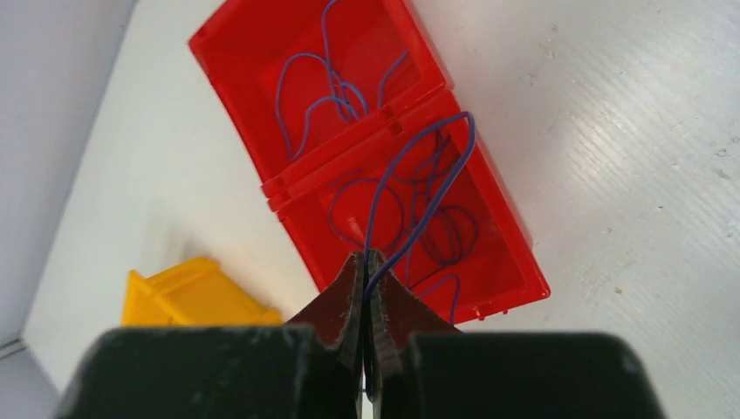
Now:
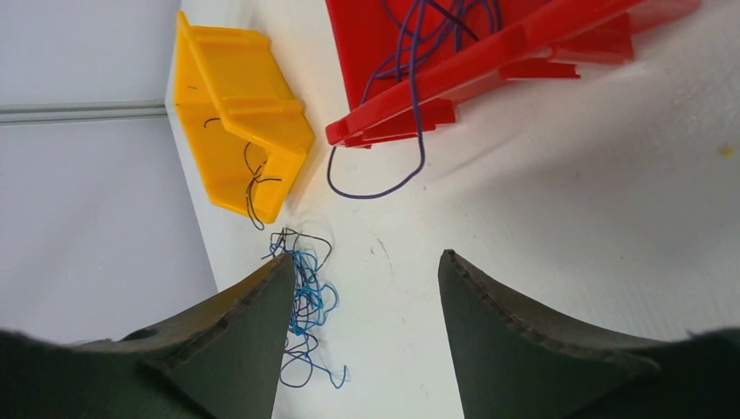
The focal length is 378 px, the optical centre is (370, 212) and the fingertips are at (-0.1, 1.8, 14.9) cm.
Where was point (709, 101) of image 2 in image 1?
[601, 267]
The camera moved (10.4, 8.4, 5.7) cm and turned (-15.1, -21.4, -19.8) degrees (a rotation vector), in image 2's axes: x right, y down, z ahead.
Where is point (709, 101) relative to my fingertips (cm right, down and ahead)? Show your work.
In image 1: (601, 267)
Lens distortion: small
Corrected for the turn = (601, 267) rotated by (15.1, 21.4, 19.8) degrees = (816, 299)
Disparity in y = 299 - 101 = 198 px
Pixels from centre = 299 - 212 = 87 px
Depth = (focal length * move down - pixels from centre * move ahead) / disparity = (378 * 8.4 - 87 * 5.7) / 198 = (3175.2 - 495.9) / 198 = 2679.3 / 198 = 13.5 cm
Right of the camera ~ 12.3 cm
Down from the camera ~ -4.0 cm
Offset = (right, down, depth) - fingertips = (12.3, -4.0, 13.5) - (-0.1, 1.8, 14.9) = (12.4, -5.8, -1.4) cm
Between the fingers? no
